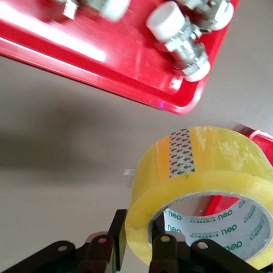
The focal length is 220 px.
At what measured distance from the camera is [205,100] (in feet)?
1.336

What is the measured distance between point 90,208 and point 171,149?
0.815ft

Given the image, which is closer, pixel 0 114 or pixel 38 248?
pixel 0 114

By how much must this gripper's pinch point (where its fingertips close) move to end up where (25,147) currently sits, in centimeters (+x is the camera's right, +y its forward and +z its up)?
(-12.6, 9.2, 5.2)

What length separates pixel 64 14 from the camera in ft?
0.651

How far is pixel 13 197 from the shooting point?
26.9 cm

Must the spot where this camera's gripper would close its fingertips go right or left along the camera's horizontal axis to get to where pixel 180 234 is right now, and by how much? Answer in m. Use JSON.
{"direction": "right", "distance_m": 0.024}

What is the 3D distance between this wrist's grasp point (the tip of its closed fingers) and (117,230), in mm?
36

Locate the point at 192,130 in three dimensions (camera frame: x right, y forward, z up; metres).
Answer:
(0.037, 0.144, 0.004)

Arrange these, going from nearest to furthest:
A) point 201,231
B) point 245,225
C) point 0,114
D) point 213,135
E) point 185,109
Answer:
point 213,135 → point 245,225 → point 201,231 → point 0,114 → point 185,109

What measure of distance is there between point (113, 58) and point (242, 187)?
0.219 metres

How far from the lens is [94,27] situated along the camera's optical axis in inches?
9.67

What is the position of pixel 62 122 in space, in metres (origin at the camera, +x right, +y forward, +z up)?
(-0.088, 0.269, 0.016)

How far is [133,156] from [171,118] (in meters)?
0.090

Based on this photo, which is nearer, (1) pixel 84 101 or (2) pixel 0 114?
(2) pixel 0 114

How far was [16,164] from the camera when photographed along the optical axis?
0.844ft

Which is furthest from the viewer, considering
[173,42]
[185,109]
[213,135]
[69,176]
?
[185,109]

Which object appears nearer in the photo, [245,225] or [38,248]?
[245,225]

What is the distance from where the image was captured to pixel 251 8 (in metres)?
0.386

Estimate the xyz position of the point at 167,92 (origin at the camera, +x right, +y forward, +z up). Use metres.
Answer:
(0.049, 0.341, 0.068)

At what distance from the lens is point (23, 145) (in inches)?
9.98

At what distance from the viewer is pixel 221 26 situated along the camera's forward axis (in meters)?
0.292

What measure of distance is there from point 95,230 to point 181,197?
291 millimetres

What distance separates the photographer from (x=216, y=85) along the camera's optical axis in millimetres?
409

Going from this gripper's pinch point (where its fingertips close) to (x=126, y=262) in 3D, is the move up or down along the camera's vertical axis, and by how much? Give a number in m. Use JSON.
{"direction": "down", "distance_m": 0.196}

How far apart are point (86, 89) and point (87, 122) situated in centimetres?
4.2

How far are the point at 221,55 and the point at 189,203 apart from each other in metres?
0.332
